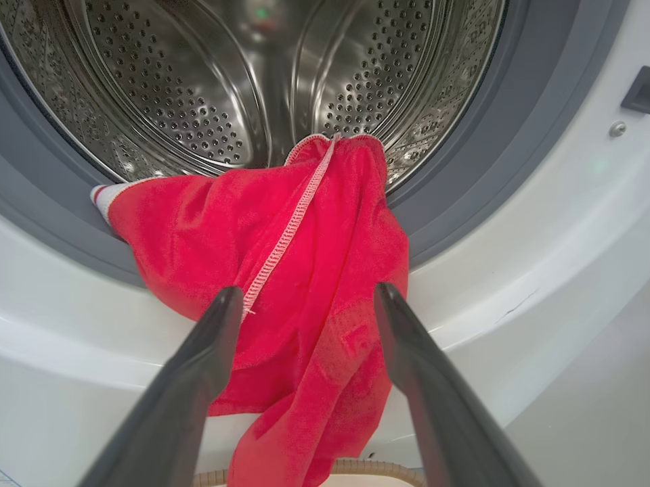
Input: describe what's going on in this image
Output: A red garment with pale stitching hangs out of the open drum of a white front-loading washing machine, with two dark gripper fingers in front of it.
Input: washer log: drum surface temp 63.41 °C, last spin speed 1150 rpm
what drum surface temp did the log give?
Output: The log gives a drum surface temp of 63.41 °C.
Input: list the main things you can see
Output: red garment, metal drum, grey door seal, white washer front, two dark gripper fingers
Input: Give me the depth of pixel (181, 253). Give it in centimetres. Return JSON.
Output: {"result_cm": 21.1}
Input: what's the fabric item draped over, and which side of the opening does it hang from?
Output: the washer's rim, at the bottom of the opening
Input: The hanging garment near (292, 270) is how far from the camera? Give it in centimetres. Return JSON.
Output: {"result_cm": 20.0}
